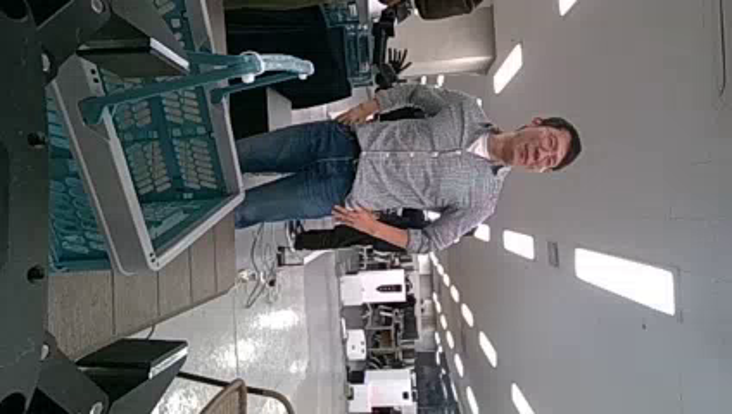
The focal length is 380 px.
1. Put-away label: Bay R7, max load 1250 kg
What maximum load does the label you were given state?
1250 kg
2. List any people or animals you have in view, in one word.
Man
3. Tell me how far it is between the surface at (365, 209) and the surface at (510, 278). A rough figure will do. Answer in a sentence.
distance from the surface at (365, 209) to the surface at (510, 278) is roughly 388 cm
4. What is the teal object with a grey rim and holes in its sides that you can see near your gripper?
A plastic basket
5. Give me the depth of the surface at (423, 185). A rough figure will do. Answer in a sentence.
The surface at (423, 185) is at a depth of 129 cm.
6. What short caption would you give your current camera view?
Man standing behind a teal basket indoors
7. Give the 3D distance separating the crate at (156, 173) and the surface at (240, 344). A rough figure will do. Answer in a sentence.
The crate at (156, 173) and the surface at (240, 344) are 224 cm apart.
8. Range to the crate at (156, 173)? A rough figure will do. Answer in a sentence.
The crate at (156, 173) has a depth from the camera of 47 cm.
